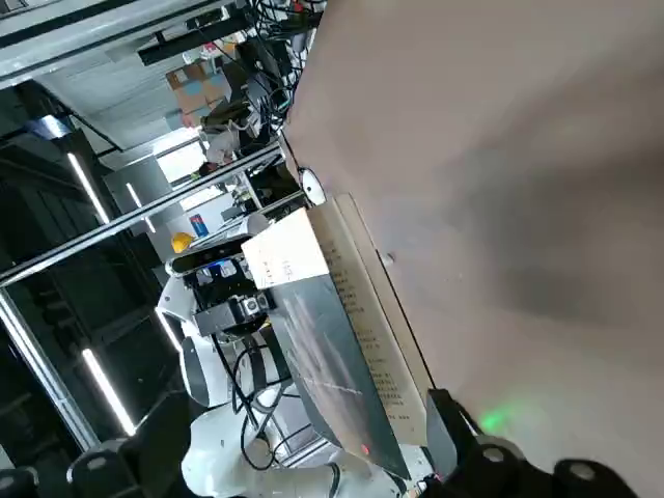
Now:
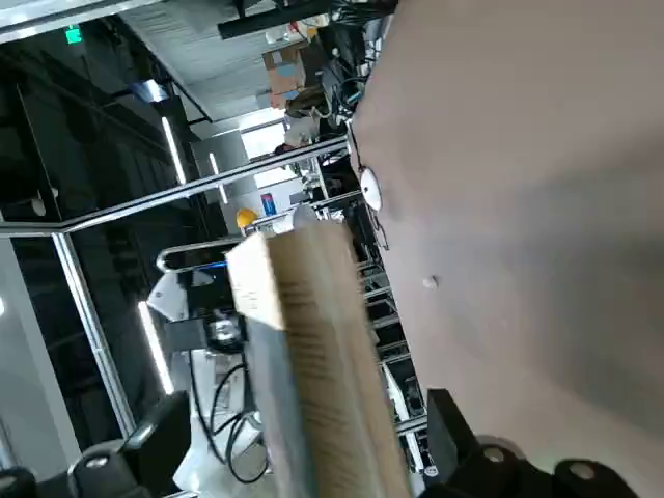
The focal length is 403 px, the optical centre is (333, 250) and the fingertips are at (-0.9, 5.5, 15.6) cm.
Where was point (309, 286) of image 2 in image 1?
[334, 245]
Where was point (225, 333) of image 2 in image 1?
[252, 308]
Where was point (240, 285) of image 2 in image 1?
[268, 262]
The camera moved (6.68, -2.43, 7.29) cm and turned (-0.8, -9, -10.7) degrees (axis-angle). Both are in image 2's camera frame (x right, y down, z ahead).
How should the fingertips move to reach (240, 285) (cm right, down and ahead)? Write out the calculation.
In image 1: (268, 262)
Lens distortion: small
Without the rotation = (268, 262) rotated by (0.8, 9, 10.7) degrees = (331, 250)
Disparity in x = 331 - 240 = 91 px
Pixels from centre = 331 - 333 = -2 px
Depth = (focal length · move right - pixels from centre · move ahead) / disparity = (403 · 6.68 - (-2) · 7.29) / 91 = (2692.04 - (-14.58)) / 91 = 2706.62 / 91 = 29.7 cm
Right of the camera = (x - centre x) · depth / focal length = (240 - 333) · 29.7 / 403 = -6.9 cm
Down from the camera = (y - centre y) · depth / focal length = (285 - 250) · 29.7 / 403 = 2.6 cm
From the fingertips = (right, down, depth) - fingertips = (-6.9, 2.6, 29.7) - (-0.9, 5.5, 15.6) = (-6.0, -2.9, 14.1) cm
Between the fingers? no
